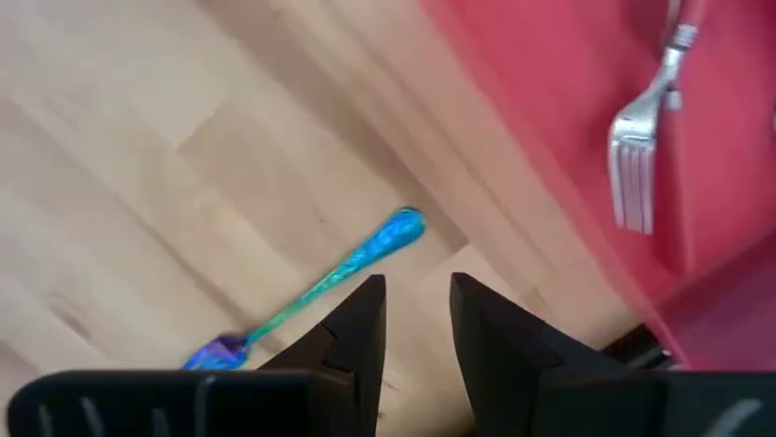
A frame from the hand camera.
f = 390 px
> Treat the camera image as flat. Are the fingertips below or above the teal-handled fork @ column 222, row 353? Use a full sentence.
In the camera image, the fingertips are above the teal-handled fork @ column 222, row 353.
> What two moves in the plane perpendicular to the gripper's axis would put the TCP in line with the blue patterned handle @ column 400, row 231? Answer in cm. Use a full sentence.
To line the gripper up with the blue patterned handle @ column 400, row 231 in its own frame, it should move 0.1 cm left and 3.1 cm down.
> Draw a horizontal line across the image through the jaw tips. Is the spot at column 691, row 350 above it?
No.
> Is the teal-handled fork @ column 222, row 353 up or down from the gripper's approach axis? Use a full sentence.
To aim directly at the teal-handled fork @ column 222, row 353, the end effector must shift, in its own frame, down.
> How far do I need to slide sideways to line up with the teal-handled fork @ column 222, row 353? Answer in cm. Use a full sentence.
The left/right gap between the gripper fingers and the teal-handled fork @ column 222, row 353 measures 11.4 cm left.
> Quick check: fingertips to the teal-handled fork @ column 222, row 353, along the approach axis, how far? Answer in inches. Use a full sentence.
The teal-handled fork @ column 222, row 353 lies ahead of the gripper tips, along the gripper axis, by 4.3 in.
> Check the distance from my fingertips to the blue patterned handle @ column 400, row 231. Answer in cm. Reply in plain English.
Straight-line range from the fingertips to the blue patterned handle @ column 400, row 231: 12.1 cm.
